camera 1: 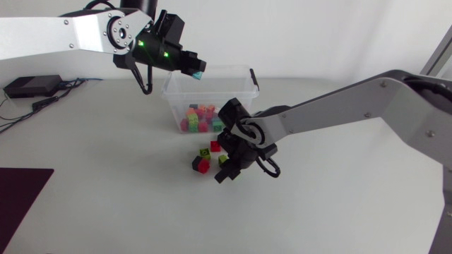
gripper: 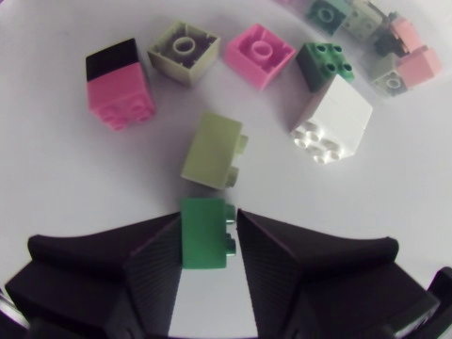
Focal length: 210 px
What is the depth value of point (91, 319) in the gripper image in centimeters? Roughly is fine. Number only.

3

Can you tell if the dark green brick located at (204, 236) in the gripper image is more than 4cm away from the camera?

Yep

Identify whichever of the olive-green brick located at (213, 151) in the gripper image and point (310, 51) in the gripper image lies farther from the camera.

point (310, 51) in the gripper image

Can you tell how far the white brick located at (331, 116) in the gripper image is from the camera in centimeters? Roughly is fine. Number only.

10

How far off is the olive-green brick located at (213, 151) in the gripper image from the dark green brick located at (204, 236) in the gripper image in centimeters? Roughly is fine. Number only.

4

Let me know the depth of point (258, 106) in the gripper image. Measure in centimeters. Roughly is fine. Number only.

13

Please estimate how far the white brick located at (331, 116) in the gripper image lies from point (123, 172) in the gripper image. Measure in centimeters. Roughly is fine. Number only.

12

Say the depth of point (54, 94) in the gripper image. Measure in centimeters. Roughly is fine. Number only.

12

